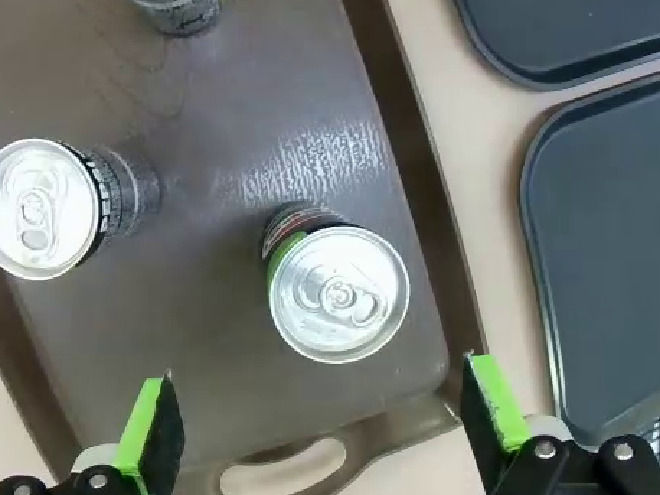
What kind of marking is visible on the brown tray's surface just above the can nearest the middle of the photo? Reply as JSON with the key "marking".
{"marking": "a patch of pale, streaky speckles"}
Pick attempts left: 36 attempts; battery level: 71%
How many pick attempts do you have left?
I have 36 pick attempts left.
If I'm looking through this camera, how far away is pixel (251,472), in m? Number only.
0.32
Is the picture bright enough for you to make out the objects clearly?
Yes, the scene is well lit and the objects are easy to make out.
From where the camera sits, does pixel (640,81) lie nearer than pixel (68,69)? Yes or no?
no
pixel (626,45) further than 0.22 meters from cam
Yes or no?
yes
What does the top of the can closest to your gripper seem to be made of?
Shiny silver metal, likely aluminium
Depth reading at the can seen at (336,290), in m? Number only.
0.19
